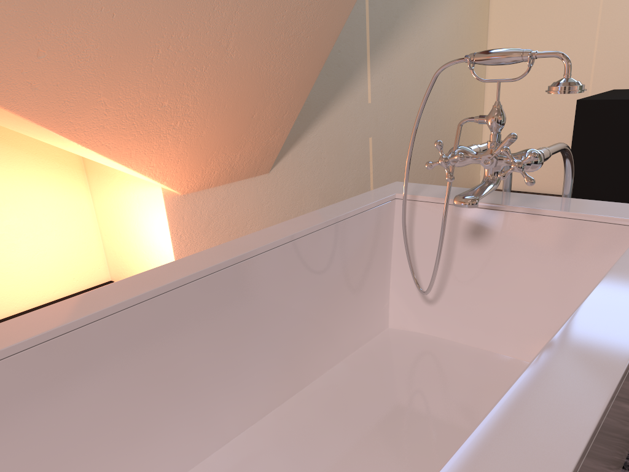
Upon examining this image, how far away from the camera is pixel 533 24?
3843 mm

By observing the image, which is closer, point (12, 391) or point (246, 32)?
point (12, 391)

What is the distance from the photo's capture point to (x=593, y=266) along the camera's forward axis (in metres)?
1.24

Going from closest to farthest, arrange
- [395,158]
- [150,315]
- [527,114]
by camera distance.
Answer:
[150,315] → [395,158] → [527,114]

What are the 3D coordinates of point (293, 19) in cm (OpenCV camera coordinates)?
(-7, -79, 181)

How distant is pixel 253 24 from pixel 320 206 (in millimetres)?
1276

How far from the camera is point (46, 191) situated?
2.29 meters

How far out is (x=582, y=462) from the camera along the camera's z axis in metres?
0.52

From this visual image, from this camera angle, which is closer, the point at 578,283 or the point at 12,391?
the point at 12,391

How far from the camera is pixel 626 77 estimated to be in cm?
358

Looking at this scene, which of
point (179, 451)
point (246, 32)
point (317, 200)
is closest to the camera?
point (179, 451)

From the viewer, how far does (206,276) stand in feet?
3.40

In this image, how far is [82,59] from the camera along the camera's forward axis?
4.50 ft

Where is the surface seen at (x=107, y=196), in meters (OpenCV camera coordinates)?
(-0.90, -0.26, 2.36)

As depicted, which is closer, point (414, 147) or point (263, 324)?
point (263, 324)

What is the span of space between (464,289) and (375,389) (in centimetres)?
38

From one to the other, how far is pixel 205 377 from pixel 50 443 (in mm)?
307

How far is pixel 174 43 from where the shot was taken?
5.05 ft

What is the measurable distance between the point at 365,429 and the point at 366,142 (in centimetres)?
220

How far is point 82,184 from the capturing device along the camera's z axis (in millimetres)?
2403

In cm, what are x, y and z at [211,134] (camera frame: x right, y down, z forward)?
(-37, -45, 198)

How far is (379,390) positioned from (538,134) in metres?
3.38

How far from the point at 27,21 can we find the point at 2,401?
33.8 inches
